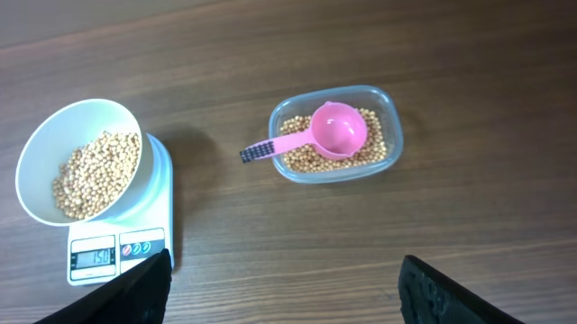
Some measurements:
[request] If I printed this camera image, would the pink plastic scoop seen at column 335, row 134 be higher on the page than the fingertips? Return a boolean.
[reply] True.
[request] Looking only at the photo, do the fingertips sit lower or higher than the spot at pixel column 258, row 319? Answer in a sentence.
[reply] The fingertips are higher in the photo.
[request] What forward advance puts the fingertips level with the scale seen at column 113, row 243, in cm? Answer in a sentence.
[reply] Projected onto the approach axis, the distance from the fingertips to the scale seen at column 113, row 243 comes to 24.6 centimetres.
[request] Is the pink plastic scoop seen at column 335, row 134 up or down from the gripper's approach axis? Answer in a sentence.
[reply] In the gripper frame, the vertical direction toward the pink plastic scoop seen at column 335, row 134 is down.
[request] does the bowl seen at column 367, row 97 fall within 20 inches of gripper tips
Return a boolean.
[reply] True
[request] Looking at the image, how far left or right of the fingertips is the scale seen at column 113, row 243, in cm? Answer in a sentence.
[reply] The left/right gap between the gripper fingers and the scale seen at column 113, row 243 measures 24.2 centimetres left.
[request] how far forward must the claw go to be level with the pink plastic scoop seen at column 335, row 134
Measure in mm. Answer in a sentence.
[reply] The remaining forward travel before the fingers are even with the pink plastic scoop seen at column 335, row 134 is 310 millimetres.
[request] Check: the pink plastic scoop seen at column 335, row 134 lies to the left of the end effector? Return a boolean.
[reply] False
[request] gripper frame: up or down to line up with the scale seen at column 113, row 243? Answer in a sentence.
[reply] In the gripper frame, pointing straight at the scale seen at column 113, row 243 requires the gripper to move down.
